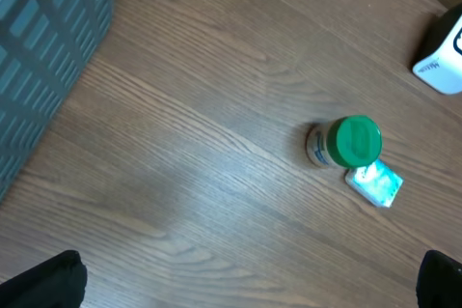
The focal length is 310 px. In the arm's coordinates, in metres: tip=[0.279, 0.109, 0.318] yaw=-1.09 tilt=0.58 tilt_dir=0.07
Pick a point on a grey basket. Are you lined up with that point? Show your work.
Grey basket: pixel (15, 33)
Going straight down, the gripper lands at: (173, 200)
Offset right in the picture ~ -0.109 m
Offset up in the picture ~ 0.115 m
Picture right, in the arm's axes = (cos(yaw), sin(yaw)) = (cos(-1.09), sin(-1.09)) = (0.462, -0.887)
Picture up, in the arm's axes = (-sin(yaw), cos(yaw)) = (0.887, 0.462)
Move = offset right * picture right + offset up * picture up = -0.109 * (0.462, -0.887) + 0.115 * (0.887, 0.462) = (0.052, 0.150) m
Goal = tip + move = (0.279, 0.109) + (0.052, 0.150) = (0.331, 0.259) m
Distance to move = sqrt(0.052**2 + 0.150**2) = 0.159 m
Lined up (within 0.02 m)? 0.159 >= 0.02, so no
